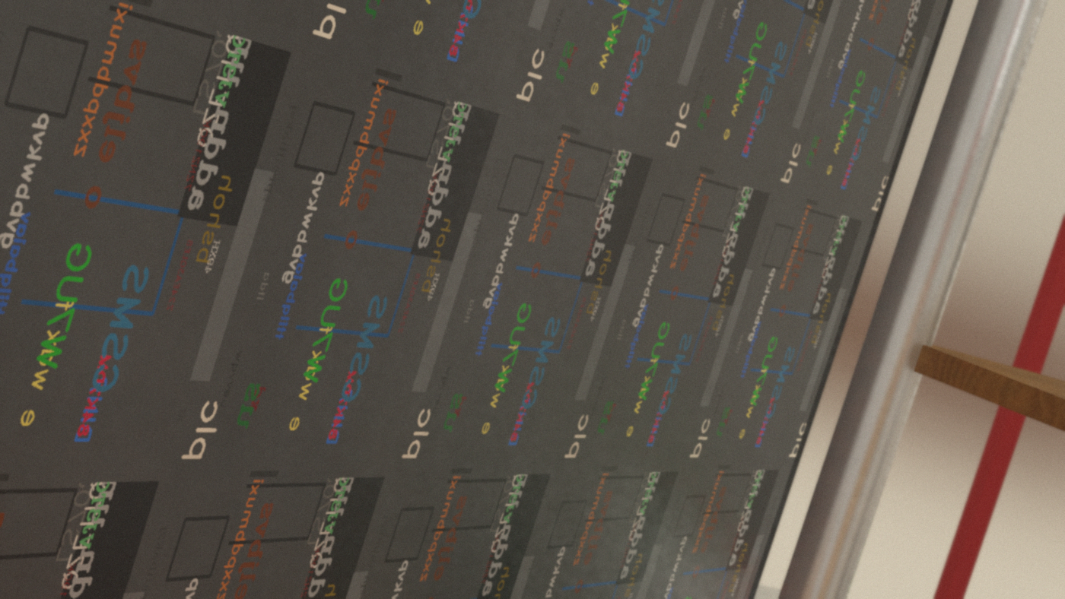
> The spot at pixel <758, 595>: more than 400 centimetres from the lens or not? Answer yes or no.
yes
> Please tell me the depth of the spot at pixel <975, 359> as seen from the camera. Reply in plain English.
Approximately 67.4 centimetres.
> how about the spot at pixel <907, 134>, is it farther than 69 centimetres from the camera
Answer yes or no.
yes
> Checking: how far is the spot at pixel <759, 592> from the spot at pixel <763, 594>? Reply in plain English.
Estimated: 1.1 centimetres.
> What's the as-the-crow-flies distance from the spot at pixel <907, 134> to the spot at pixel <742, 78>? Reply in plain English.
Looks like 18.6 centimetres.
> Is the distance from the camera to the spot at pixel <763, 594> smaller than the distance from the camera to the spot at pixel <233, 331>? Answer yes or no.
no
